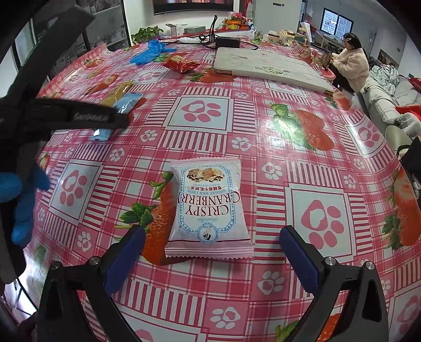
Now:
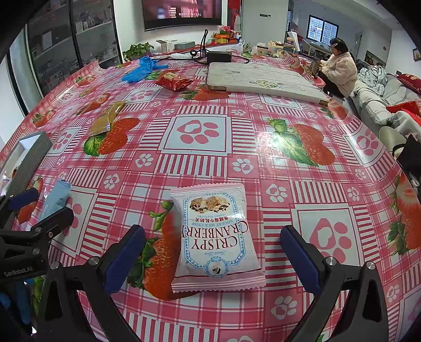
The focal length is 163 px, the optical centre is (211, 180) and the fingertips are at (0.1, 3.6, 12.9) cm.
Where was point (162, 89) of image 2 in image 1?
[169, 71]
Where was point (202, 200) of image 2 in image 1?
[199, 170]
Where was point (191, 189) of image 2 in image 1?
[190, 161]
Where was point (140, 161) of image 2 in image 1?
[145, 136]
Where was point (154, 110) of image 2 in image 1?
[161, 90]
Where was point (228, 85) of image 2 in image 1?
[234, 69]
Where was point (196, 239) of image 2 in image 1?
[190, 205]
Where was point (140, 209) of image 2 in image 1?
[142, 179]
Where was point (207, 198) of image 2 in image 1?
[204, 169]
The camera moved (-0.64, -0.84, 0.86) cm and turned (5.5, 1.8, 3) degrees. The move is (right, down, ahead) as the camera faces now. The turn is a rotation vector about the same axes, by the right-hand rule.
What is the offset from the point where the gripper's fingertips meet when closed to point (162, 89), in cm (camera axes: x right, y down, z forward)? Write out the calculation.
Same point in image 1: (169, 71)
Lens distortion: too large to triangulate
Estimated depth ≈ 25.8 cm
Right of the camera ≈ -9.3 cm
Down from the camera ≈ -16.9 cm
From the fingertips = (right, down, depth) - fingertips = (-9.3, -16.9, 25.8) - (0.1, 3.6, 12.9) = (-9.4, -20.5, 12.9) cm
Between the fingers? no
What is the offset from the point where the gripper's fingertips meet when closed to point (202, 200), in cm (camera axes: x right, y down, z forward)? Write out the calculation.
Same point in image 1: (199, 170)
Lens distortion: small
Without the rotation = (199, 170) rotated by (-5.5, -1.8, -3) degrees = (194, 186)
Parallax in y = 186 - 200 = -14 px
Pixels from centre = 186 - 180 = 6 px
Depth = (focal length · move down - pixels from centre · move ahead) / parallax = (163 · (-0.84) - 6 · 0.86) / (-14) = (-136.92 - 5.16) / (-14) = -142.08 / (-14) = 10.1 cm
Right of the camera = (x - centre x) · depth / focal length = (202 - 211) · 10.1 / 163 = -0.6 cm
Down from the camera = (y - centre y) · depth / focal length = (200 - 180) · 10.1 / 163 = 1.2 cm
From the fingertips = (right, down, depth) - fingertips = (-0.6, 1.2, 10.1) - (0.1, 3.6, 12.9) = (-0.7, -2.4, -2.8) cm
Between the fingers? no
